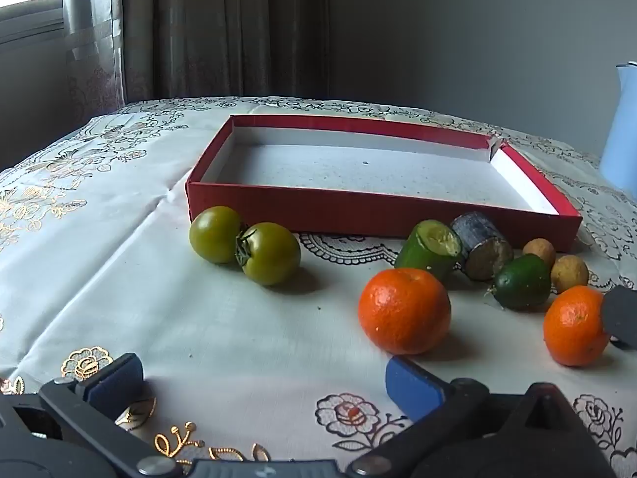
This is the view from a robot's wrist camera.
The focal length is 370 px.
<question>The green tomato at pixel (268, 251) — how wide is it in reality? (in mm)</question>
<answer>33 mm</answer>
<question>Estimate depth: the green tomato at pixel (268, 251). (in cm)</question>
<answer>19.0 cm</answer>
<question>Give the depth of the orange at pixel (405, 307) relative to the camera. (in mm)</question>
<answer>146 mm</answer>
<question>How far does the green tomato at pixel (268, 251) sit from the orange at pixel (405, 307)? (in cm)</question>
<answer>7.6 cm</answer>
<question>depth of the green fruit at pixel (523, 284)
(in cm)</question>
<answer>17.3 cm</answer>
